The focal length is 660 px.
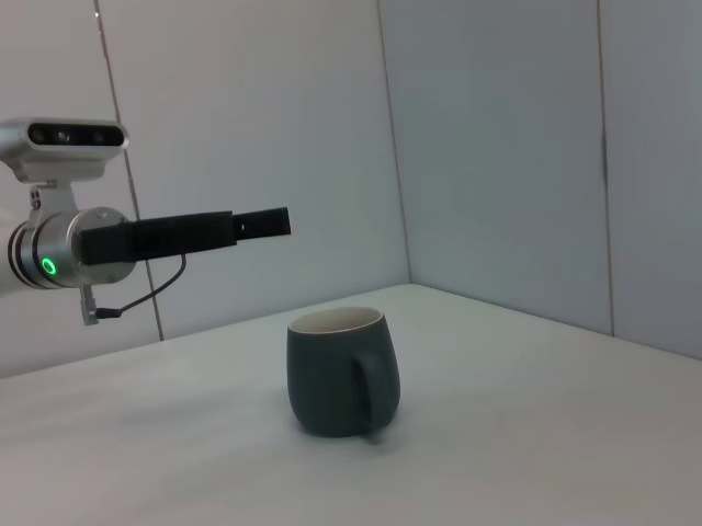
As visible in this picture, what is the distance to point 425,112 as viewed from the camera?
2.943ft

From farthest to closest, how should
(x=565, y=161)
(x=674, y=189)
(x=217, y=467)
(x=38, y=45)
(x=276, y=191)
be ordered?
(x=276, y=191), (x=38, y=45), (x=565, y=161), (x=674, y=189), (x=217, y=467)

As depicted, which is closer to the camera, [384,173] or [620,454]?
[620,454]

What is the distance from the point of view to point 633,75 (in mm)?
591

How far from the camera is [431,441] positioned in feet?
1.645

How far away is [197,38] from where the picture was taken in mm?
860

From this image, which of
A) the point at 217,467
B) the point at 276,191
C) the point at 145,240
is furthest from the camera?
the point at 276,191

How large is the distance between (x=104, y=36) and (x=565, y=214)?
58.2 cm

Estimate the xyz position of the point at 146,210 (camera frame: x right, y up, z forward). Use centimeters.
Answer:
(-27.2, 6.9, 85.6)

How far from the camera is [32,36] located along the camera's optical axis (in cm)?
78.1

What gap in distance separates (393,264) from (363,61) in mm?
301

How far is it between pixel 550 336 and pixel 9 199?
642 mm

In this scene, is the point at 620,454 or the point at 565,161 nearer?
the point at 620,454

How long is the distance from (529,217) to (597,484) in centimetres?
38.7

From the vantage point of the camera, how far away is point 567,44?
65.2cm

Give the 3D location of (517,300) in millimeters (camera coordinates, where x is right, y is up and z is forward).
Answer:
(192, -44, 804)

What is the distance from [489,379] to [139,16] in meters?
0.608

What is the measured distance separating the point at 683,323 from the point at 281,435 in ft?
1.211

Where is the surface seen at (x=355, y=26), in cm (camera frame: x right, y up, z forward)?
(-0.4, 33.8, 94.9)

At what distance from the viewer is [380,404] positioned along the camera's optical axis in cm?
50.5

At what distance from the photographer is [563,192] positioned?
0.697 meters

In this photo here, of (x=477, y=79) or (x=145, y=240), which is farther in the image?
(x=477, y=79)

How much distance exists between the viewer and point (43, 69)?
2.591 ft
